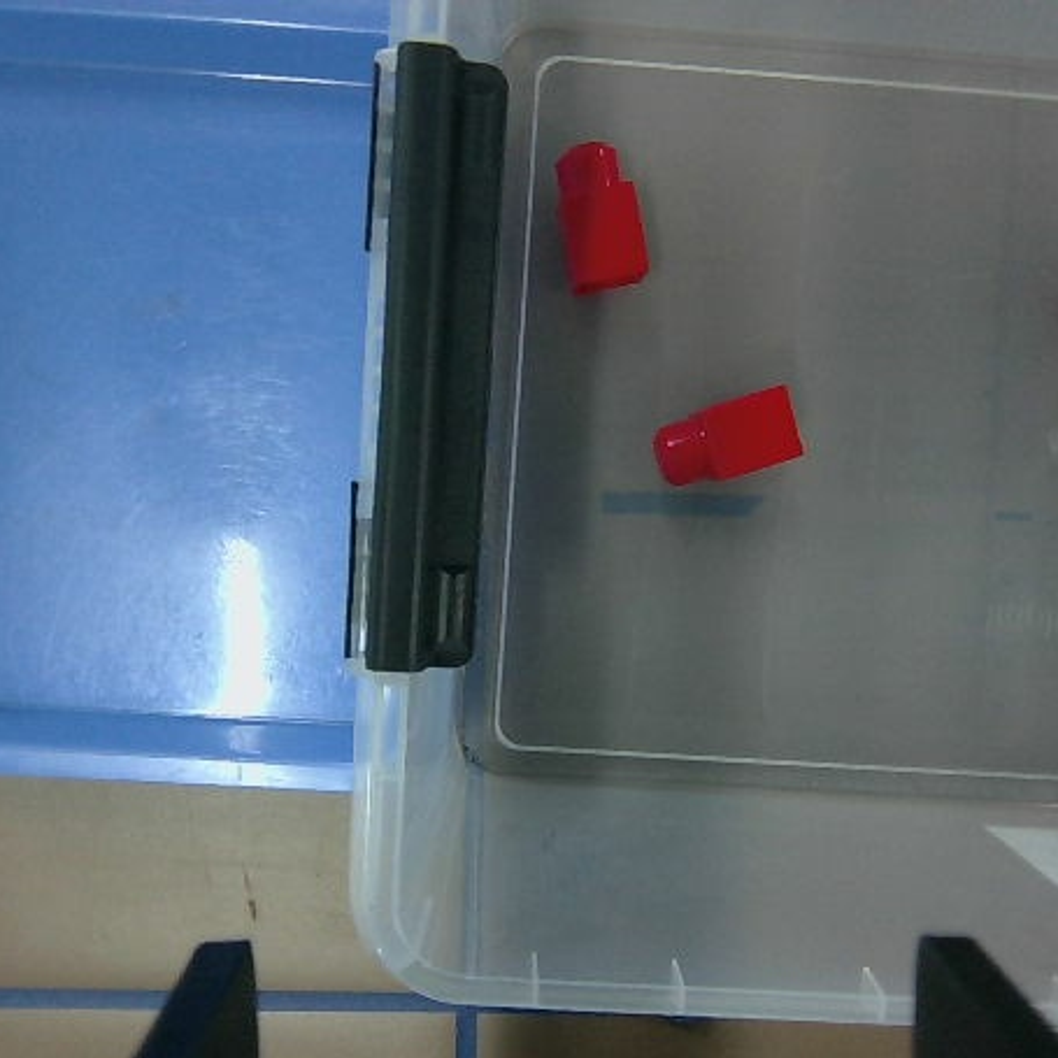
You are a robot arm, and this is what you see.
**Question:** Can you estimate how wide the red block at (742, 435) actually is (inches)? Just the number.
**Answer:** 1.2

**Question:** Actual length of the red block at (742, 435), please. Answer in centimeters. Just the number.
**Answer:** 5.8

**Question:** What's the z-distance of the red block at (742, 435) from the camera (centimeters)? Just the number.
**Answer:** 44.9

